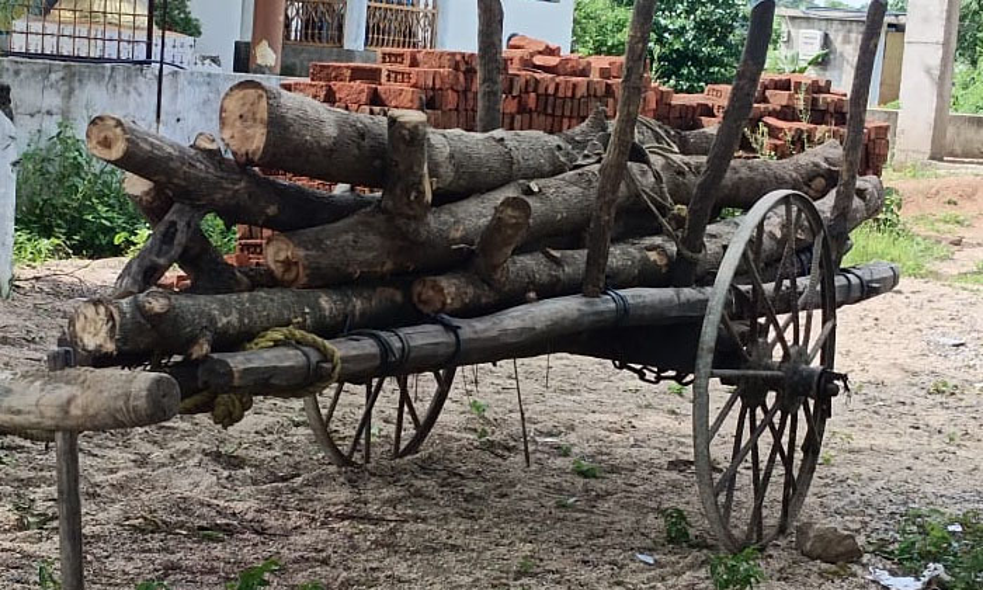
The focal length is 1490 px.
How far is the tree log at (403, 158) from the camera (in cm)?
444.1
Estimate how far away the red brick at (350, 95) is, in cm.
958.6
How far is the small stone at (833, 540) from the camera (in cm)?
570.7
